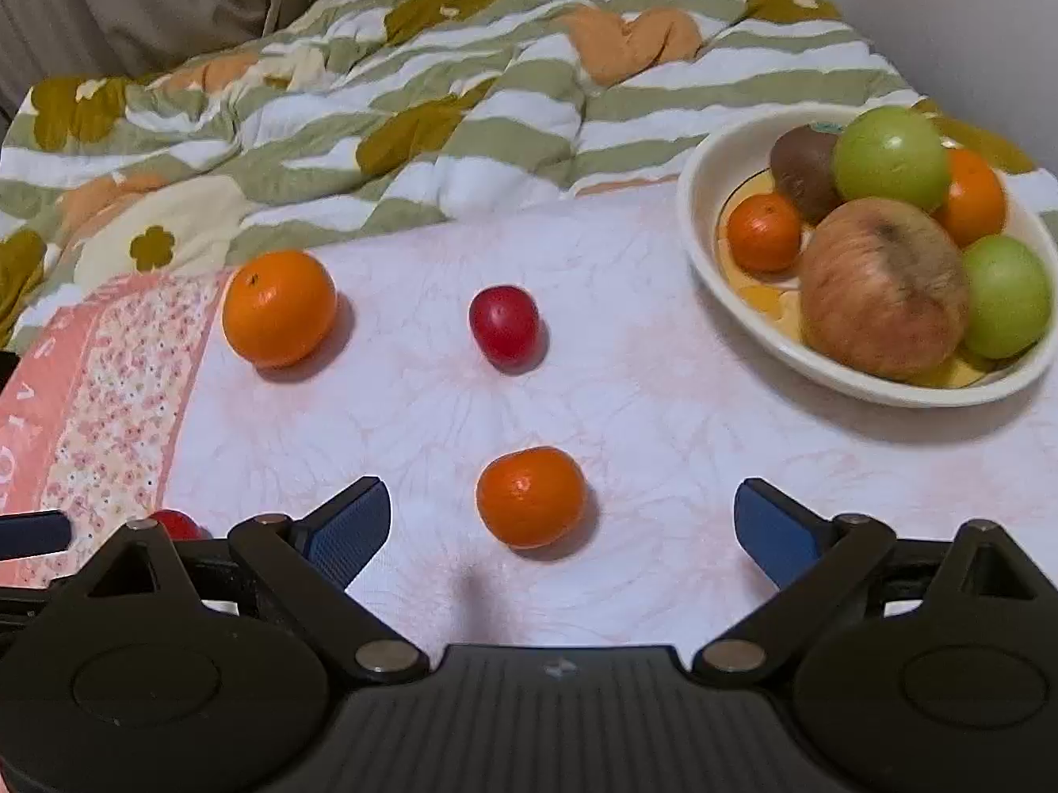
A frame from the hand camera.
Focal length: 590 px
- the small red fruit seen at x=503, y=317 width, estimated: 2.8 centimetres
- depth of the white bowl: 29.2 centimetres
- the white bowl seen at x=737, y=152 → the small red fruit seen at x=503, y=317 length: 15.7 centimetres
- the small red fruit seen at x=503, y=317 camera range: 24.2 centimetres
